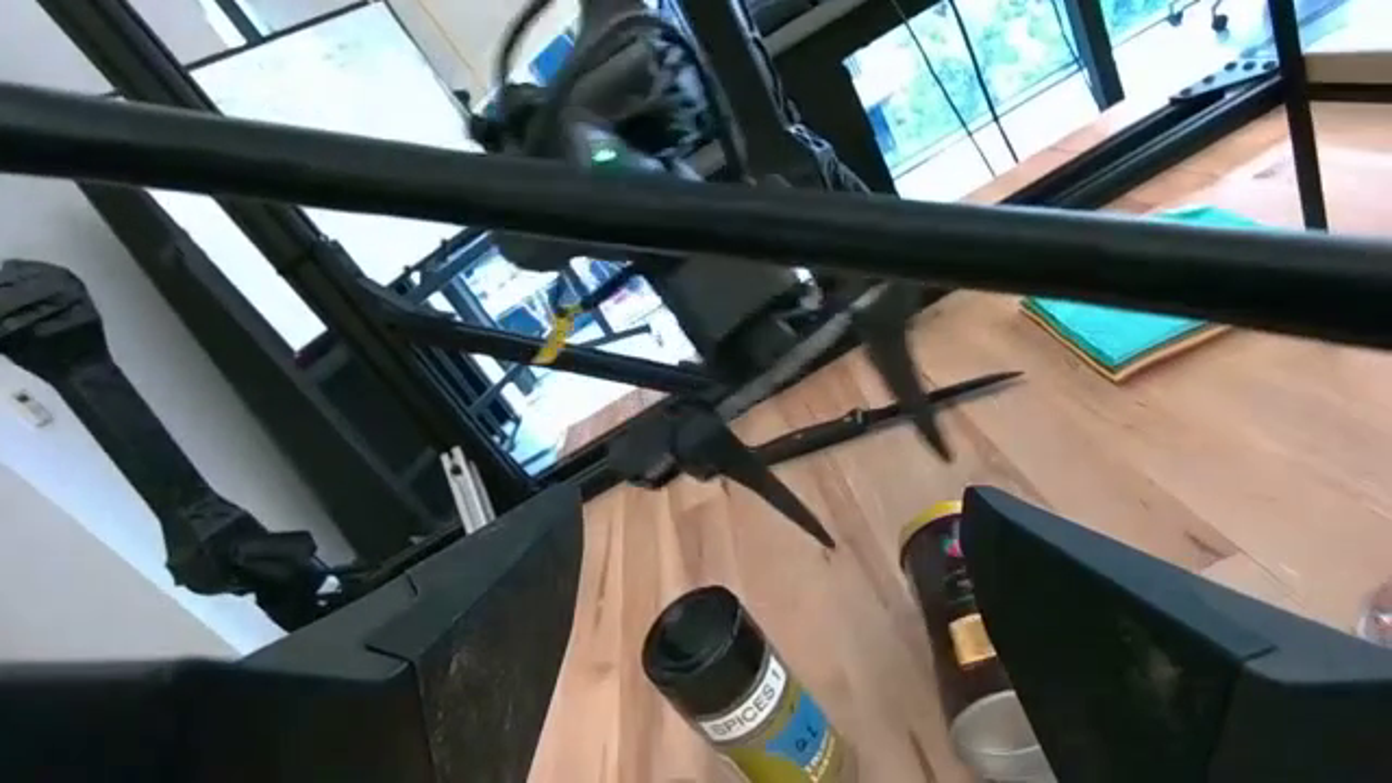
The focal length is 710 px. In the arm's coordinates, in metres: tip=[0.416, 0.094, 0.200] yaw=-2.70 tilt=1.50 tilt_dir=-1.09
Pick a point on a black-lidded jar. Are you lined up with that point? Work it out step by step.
Black-lidded jar: at (718, 673)
Going straight down, the gripper lands: below the image
Error right in the image ~ -0.071 m
Error up in the image ~ 0.089 m
Image right, in the arm's axes = (cos(yaw), sin(yaw)) = (cos(-2.70), sin(-2.70)) = (-0.904, -0.427)
Image up, in the arm's axes = (-sin(yaw), cos(yaw)) = (0.427, -0.904)
Move = error right * image right + error up * image up = -0.071 * (-0.904, -0.427) + 0.089 * (0.427, -0.904) = (0.102, -0.050) m
Target = tip + move = (0.416, 0.094) + (0.102, -0.050) = (0.518, 0.044) m
Length of the move = sqrt(0.102**2 + (-0.050)**2) = 0.114 m
Lined up (within 0.02 m)? 0.114 >= 0.02, so no
